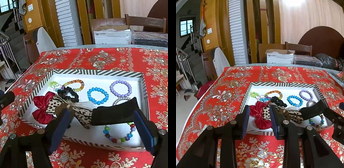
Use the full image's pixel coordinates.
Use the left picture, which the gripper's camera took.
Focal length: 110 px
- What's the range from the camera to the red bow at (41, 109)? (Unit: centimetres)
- Approx. 27.2 centimetres.
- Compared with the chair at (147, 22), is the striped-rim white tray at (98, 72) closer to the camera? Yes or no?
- Yes.
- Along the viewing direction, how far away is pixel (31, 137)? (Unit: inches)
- Approx. 2.8 inches.
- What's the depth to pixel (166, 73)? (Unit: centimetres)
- Approx. 30.9 centimetres.
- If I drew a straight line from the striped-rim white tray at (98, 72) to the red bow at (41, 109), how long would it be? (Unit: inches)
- Approx. 8.3 inches.
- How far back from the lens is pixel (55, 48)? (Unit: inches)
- Approx. 46.4 inches.
